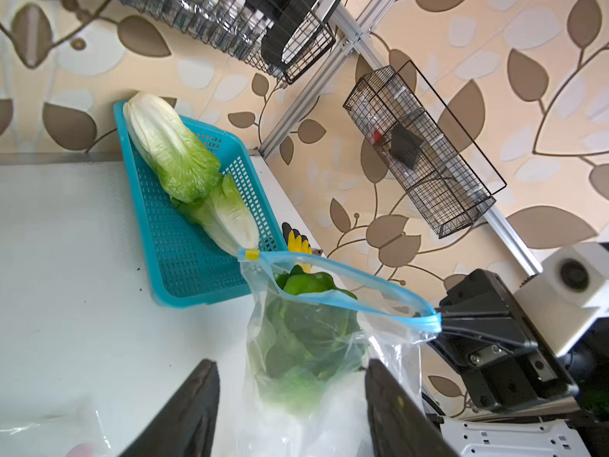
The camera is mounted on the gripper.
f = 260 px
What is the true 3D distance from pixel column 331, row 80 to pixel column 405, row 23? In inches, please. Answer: 8.4 in
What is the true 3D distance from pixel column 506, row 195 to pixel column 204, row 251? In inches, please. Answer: 27.1 in
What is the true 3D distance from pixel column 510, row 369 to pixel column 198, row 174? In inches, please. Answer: 19.5 in
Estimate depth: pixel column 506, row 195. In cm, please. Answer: 61.1 cm
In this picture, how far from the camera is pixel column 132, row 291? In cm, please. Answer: 37.8 cm
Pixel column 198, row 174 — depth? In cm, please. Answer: 47.3 cm
